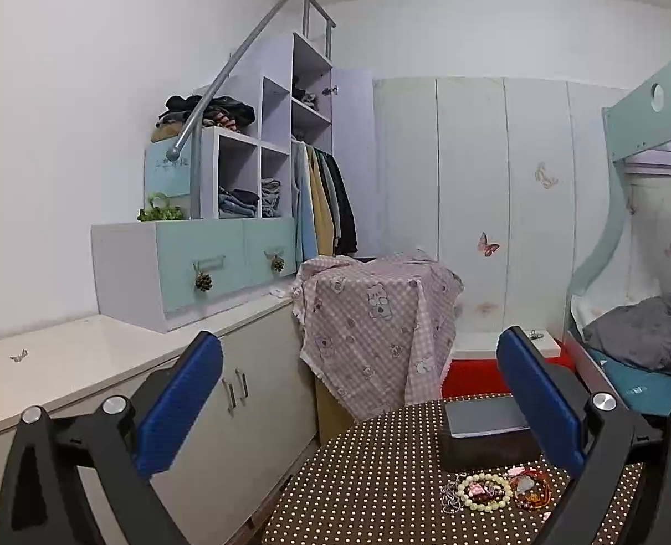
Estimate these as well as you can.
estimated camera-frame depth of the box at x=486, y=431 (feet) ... 1.3
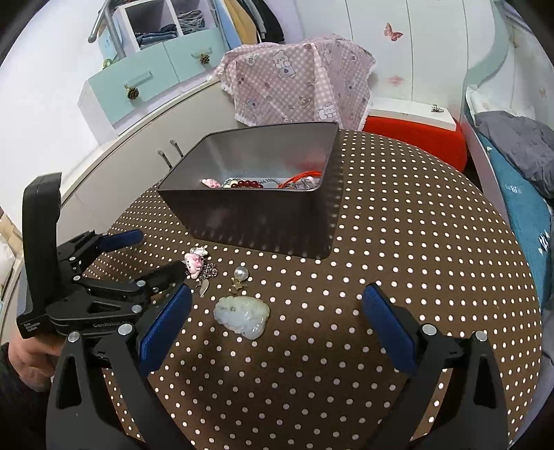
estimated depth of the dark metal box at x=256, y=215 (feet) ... 0.5
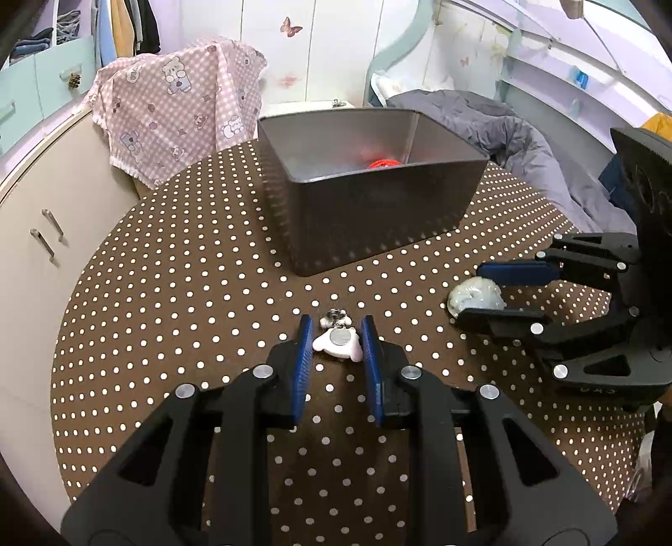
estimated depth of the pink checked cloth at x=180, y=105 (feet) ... 2.0
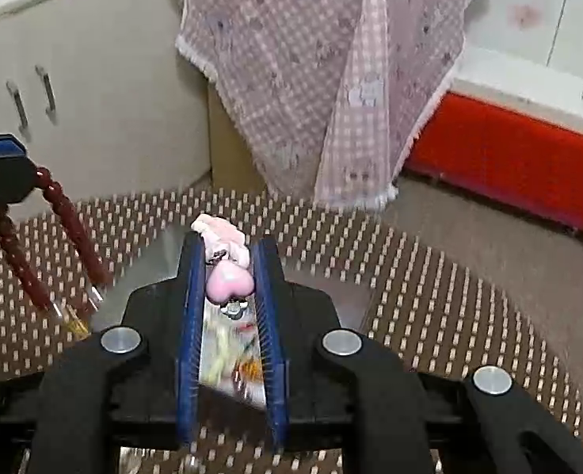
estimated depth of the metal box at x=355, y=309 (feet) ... 0.9
